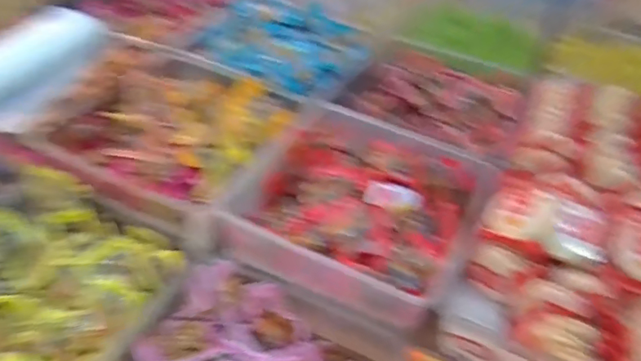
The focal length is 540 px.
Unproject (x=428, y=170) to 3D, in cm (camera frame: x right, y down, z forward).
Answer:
(16.2, -1.5, 80.5)

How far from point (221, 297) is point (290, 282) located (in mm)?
93

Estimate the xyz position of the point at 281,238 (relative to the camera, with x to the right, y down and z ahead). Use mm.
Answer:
(-48, 72, 666)

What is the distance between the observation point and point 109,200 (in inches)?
30.04

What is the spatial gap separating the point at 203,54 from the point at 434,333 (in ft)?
2.082

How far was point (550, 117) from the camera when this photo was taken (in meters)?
0.919

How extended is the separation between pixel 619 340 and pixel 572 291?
0.235 feet

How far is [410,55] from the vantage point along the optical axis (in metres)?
1.015

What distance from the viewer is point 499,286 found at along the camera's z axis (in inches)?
25.53

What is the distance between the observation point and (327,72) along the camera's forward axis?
974 millimetres

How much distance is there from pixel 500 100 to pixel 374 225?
0.352 m

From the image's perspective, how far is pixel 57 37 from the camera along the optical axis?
0.916 meters

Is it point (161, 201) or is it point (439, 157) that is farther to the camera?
point (439, 157)

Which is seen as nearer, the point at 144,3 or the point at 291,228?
the point at 291,228

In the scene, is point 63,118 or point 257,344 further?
point 63,118

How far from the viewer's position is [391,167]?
2.551 ft

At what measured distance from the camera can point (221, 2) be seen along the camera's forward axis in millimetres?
1110

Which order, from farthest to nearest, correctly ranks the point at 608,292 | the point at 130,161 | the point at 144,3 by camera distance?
the point at 144,3 → the point at 130,161 → the point at 608,292

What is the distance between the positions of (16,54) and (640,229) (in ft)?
2.992

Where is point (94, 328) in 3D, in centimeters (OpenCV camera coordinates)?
(-27.2, 17.8, 65.2)

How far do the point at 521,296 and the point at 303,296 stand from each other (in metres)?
0.270

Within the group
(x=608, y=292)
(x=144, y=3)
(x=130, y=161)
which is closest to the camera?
(x=608, y=292)

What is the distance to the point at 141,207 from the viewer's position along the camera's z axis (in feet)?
2.422
